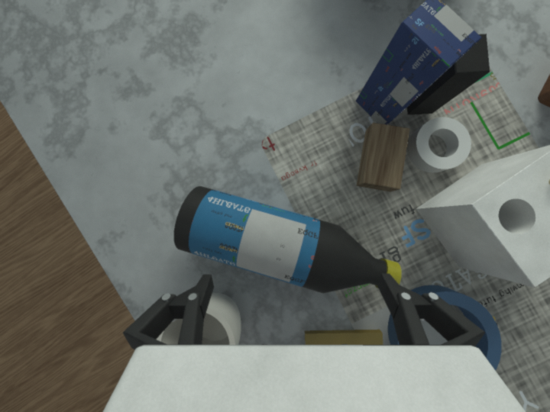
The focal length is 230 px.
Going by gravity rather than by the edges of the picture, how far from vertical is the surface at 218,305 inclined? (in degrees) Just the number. 2
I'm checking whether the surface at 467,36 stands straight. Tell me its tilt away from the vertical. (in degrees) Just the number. 90
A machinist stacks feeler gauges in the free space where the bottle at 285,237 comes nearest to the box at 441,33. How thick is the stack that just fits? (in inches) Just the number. 5.1
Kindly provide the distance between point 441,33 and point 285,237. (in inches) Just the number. 7.5
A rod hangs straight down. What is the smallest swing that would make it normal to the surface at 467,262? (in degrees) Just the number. 90
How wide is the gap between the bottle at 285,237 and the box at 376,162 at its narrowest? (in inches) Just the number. 2.1
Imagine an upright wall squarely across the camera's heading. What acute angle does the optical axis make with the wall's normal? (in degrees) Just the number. 86
